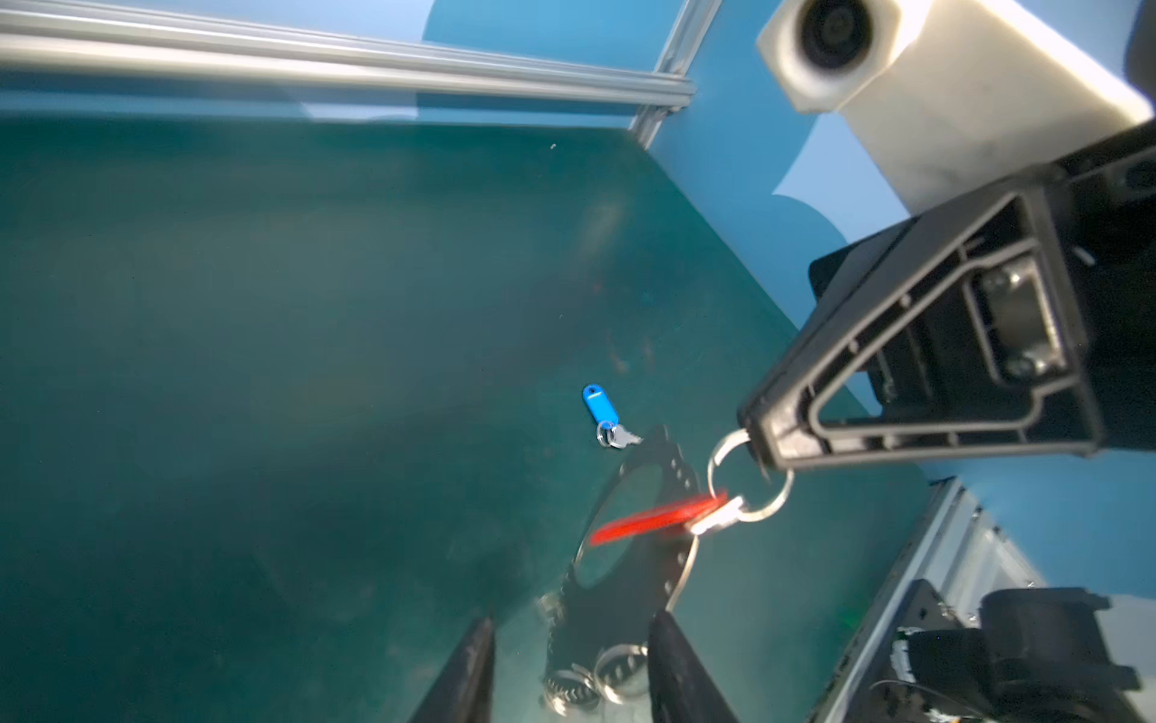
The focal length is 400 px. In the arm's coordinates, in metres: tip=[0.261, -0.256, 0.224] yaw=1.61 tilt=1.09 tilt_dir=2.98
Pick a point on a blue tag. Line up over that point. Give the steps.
Blue tag: at (596, 397)
Going straight down, the gripper lands at: (448, 674)
Gap right in the image ~ 0.105 m
Gap up in the image ~ 0.210 m
Image right, in the arm's axes = (cos(yaw), sin(yaw)) = (cos(1.61), sin(1.61)) = (-0.039, 0.999)
Image up, in the arm's axes = (-sin(yaw), cos(yaw)) = (-0.999, -0.039)
Move = gap right * image right + gap up * image up = 0.105 * (-0.039, 0.999) + 0.210 * (-0.999, -0.039) = (-0.214, 0.097) m
Goal = tip + move = (0.261, -0.256) + (-0.214, 0.097) = (0.047, -0.159) m
Distance to move = sqrt((-0.214)**2 + 0.097**2) = 0.235 m
Lined up already (within 0.02 m)? 0.235 >= 0.02, so no
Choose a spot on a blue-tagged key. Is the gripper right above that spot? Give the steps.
Blue-tagged key: at (612, 435)
Going straight down, the gripper lands at: (448, 674)
Gap right in the image ~ 0.122 m
Gap up in the image ~ 0.177 m
Image right, in the arm's axes = (cos(yaw), sin(yaw)) = (cos(1.61), sin(1.61)) = (-0.039, 0.999)
Image up, in the arm's axes = (-sin(yaw), cos(yaw)) = (-0.999, -0.039)
Move = gap right * image right + gap up * image up = 0.122 * (-0.039, 0.999) + 0.177 * (-0.999, -0.039) = (-0.182, 0.115) m
Goal = tip + move = (0.261, -0.256) + (-0.182, 0.115) = (0.079, -0.141) m
Distance to move = sqrt((-0.182)**2 + 0.115**2) = 0.215 m
Lined up (within 0.02 m)? 0.215 >= 0.02, so no
